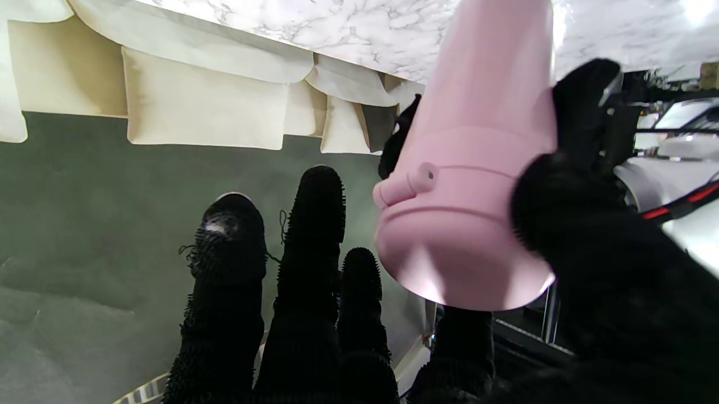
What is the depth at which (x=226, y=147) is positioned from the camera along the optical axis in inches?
24.97

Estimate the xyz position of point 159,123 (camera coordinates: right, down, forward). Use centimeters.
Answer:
(-33.1, -14.2, 52.7)

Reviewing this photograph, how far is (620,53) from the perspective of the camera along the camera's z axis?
0.54 meters

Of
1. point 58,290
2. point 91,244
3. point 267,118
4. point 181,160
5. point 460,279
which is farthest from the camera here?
point 267,118

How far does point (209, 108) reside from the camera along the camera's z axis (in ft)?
1.93

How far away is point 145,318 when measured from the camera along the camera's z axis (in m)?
0.55

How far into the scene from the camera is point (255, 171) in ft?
2.29

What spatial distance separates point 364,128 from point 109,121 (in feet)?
2.05

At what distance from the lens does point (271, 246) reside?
0.76 meters

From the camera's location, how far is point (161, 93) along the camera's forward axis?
0.52 m

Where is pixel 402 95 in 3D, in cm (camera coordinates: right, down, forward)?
(17.4, -38.0, 105.4)

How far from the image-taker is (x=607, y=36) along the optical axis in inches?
18.43

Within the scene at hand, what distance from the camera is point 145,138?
20.28 inches

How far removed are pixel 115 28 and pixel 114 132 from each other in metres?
0.15

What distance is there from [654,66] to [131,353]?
1155 mm

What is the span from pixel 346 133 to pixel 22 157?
65.0 cm

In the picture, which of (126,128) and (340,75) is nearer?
(126,128)

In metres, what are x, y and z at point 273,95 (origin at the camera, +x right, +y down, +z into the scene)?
(-0.172, -0.246, 0.679)

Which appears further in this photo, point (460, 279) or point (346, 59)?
point (346, 59)

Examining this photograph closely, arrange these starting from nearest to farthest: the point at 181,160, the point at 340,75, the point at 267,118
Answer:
the point at 181,160 → the point at 267,118 → the point at 340,75

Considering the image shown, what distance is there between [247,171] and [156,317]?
13.14 inches

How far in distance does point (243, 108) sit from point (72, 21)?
0.917ft

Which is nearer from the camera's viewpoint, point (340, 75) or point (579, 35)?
point (579, 35)
